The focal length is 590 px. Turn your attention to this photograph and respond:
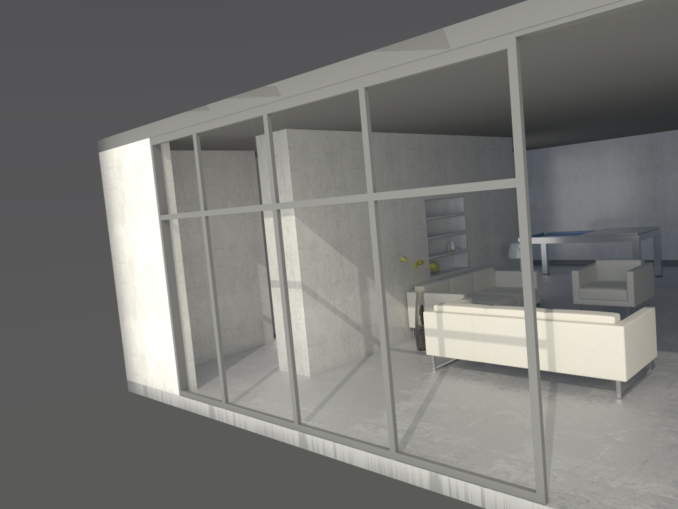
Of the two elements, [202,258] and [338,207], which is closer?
[338,207]

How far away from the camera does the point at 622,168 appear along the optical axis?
1140cm

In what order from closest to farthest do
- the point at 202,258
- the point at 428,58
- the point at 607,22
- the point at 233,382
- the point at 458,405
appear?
1. the point at 607,22
2. the point at 428,58
3. the point at 458,405
4. the point at 233,382
5. the point at 202,258

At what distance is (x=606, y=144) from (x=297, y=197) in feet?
26.8

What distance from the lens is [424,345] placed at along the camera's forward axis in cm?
658

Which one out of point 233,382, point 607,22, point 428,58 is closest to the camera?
point 607,22

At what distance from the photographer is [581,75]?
437cm

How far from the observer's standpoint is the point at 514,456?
379cm

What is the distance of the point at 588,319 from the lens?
15.6 ft

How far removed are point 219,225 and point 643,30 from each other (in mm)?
5118

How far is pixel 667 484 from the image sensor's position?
3279 mm

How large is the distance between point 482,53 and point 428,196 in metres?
4.43

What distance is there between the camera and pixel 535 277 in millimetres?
7841

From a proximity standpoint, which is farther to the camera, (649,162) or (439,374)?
(649,162)

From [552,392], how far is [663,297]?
4.42 meters

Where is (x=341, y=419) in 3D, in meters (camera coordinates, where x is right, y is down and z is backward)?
(0.02, 1.32, -4.72)

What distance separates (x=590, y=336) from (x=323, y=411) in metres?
2.26

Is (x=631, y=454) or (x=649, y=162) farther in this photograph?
(x=649, y=162)

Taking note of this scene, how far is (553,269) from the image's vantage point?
11996 millimetres

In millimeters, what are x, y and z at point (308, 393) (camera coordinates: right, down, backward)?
(-286, 1290, -5459)

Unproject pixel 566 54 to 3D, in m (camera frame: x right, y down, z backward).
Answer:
(1.39, -1.22, -3.59)

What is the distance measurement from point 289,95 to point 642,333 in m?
3.41

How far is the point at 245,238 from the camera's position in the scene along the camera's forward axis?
7.43m
